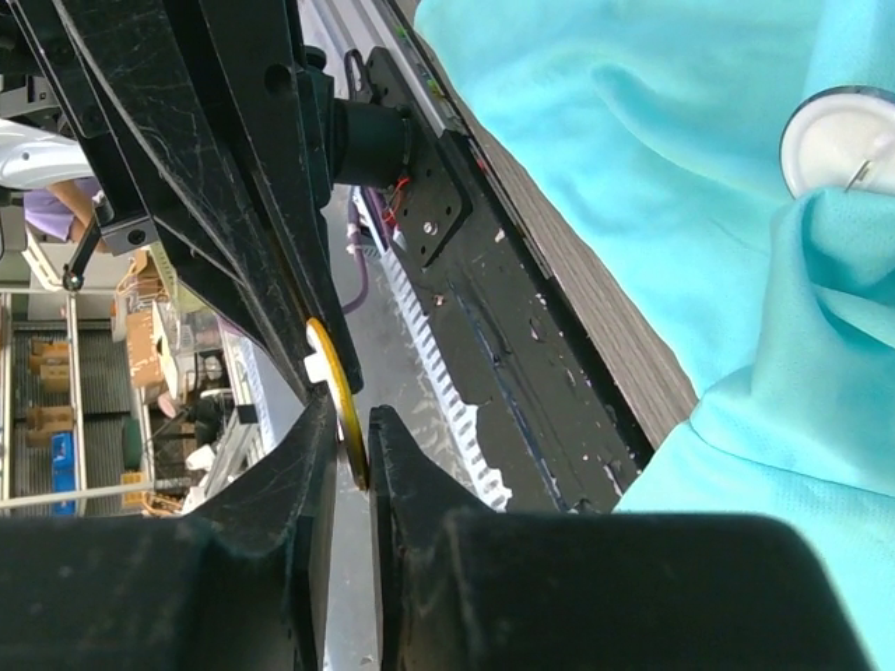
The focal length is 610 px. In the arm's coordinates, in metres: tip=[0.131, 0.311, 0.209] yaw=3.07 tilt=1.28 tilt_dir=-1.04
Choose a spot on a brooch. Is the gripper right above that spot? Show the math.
Brooch: at (866, 144)
Spot straight below the gripper: (721, 390)
Gap right in the picture ≈ 0.064 m
Gap up in the picture ≈ 0.065 m
Picture right, in the arm's axes = (cos(yaw), sin(yaw)) = (cos(3.07), sin(3.07)) = (-0.997, 0.072)
Picture up, in the arm's axes = (-sin(yaw), cos(yaw)) = (-0.072, -0.997)
Move = gap right × picture right + gap up × picture up = 0.064 × (-0.997, 0.072) + 0.065 × (-0.072, -0.997) = (-0.068, -0.060) m
Goal = tip + move = (0.131, 0.311) + (-0.068, -0.060) = (0.063, 0.251) m
Distance to move = √((-0.068)² + (-0.060)²) = 0.091 m
Lined up (within 0.02 m)? 0.091 ≥ 0.02, so no
